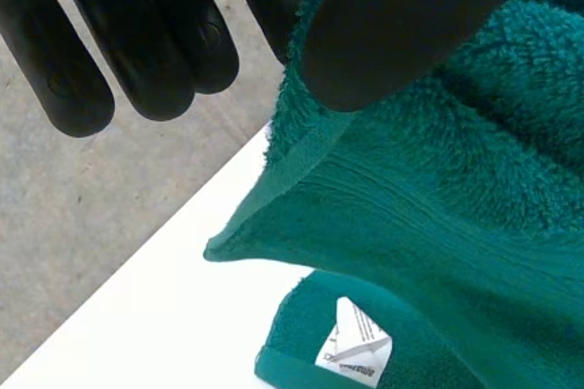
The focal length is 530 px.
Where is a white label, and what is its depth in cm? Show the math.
Position in the image: (354, 342)
Edge pixels: (345, 374), (368, 316)
Apparent size = sqrt((368 - 345)^2 + (374 - 316)^2) = 62 px
Actual size: about 3.5 cm
Distance = focal length * actual size / apparent size = 530 * 3.5 / 62 = 29.9 cm
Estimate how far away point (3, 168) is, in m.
0.628
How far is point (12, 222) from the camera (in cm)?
63.5
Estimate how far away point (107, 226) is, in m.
0.671
